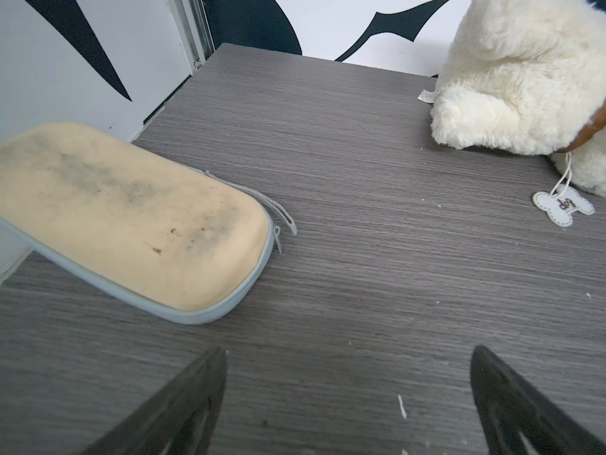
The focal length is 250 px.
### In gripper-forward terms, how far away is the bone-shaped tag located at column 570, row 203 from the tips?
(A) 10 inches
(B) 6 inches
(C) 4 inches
(B) 6 inches

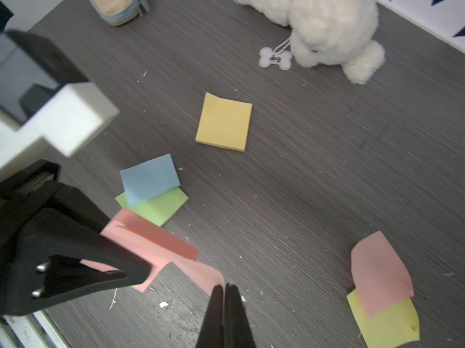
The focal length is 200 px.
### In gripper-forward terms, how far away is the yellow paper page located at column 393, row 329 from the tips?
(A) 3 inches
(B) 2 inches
(A) 3 inches

